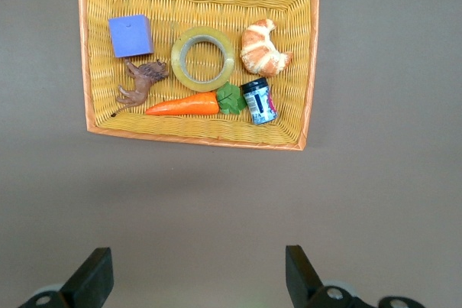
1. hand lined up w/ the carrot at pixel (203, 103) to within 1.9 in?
no
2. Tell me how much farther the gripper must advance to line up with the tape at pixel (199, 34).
37 cm forward.
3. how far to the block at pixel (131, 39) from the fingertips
Around 43 cm, I'd say.
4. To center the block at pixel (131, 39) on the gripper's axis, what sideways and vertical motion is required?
The alignment correction needed for the block at pixel (131, 39) in the gripper's frame is 13 cm left and 19 cm up.
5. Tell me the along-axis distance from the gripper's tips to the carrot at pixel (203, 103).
Around 39 cm forward.
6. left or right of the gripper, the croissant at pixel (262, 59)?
Going by the photo, right.
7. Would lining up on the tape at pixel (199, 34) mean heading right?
no
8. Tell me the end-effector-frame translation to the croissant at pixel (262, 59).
It's 9 cm right, 16 cm up and 37 cm forward.
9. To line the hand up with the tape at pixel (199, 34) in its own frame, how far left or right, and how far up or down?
The alignment correction needed for the tape at pixel (199, 34) in the gripper frame is 2 cm left and 20 cm up.
